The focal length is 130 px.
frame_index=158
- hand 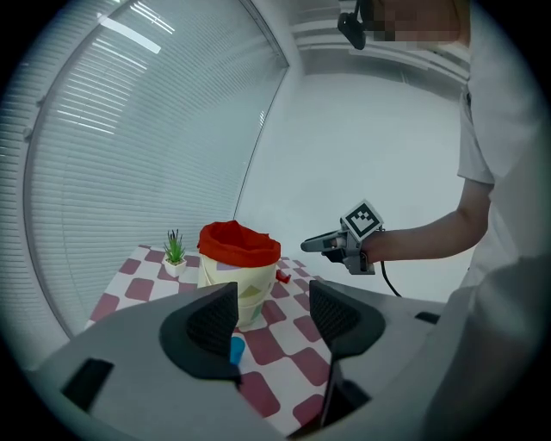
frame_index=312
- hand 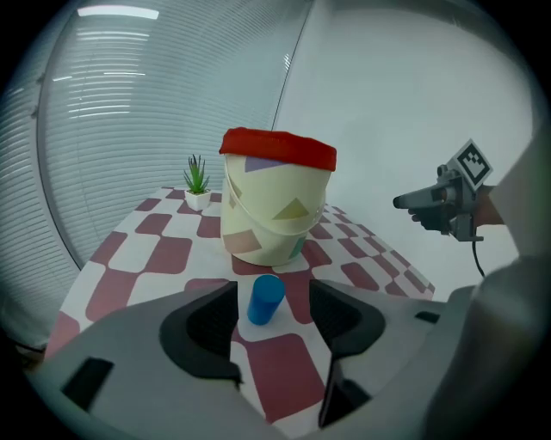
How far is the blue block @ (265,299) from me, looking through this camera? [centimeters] 10.2 centimetres
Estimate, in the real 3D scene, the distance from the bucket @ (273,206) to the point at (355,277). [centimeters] 22.4 centimetres
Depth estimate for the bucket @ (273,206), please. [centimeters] 16.0 centimetres
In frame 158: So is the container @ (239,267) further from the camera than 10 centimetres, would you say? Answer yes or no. Yes
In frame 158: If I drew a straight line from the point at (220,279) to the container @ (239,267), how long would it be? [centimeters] 4.7 centimetres
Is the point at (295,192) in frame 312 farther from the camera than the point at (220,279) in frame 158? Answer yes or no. No
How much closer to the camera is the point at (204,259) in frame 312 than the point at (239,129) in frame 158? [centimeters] 51.9 centimetres
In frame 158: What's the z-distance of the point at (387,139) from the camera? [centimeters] 56.4 centimetres
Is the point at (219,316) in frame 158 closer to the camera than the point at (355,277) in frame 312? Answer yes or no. Yes
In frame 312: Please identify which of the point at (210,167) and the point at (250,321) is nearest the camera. The point at (250,321)
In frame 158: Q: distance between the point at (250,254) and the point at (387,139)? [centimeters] 96.3 centimetres
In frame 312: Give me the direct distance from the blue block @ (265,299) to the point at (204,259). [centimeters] 13.6 centimetres
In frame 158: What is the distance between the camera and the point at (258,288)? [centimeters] 24.4 centimetres
